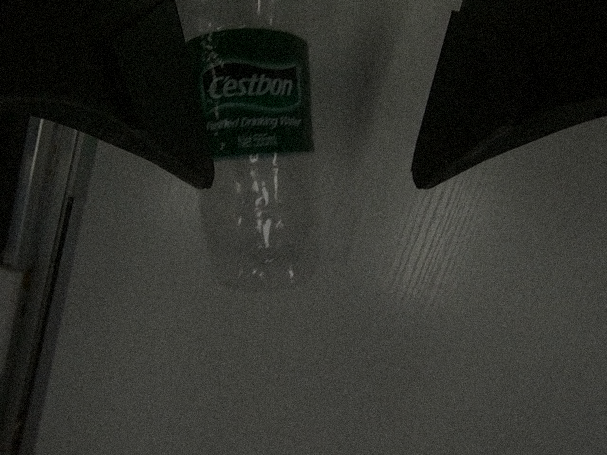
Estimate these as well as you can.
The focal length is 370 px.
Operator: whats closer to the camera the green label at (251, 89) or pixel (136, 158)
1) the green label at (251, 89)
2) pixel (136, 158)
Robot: 1
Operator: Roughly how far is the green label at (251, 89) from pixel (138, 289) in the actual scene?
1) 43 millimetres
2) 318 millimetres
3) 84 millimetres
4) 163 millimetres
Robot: 4
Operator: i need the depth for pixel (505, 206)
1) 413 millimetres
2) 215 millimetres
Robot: 2
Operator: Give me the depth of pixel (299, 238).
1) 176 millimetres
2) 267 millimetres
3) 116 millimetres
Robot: 1
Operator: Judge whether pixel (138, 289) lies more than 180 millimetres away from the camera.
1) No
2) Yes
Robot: 2
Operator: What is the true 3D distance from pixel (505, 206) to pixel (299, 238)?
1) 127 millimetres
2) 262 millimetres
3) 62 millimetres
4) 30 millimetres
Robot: 1
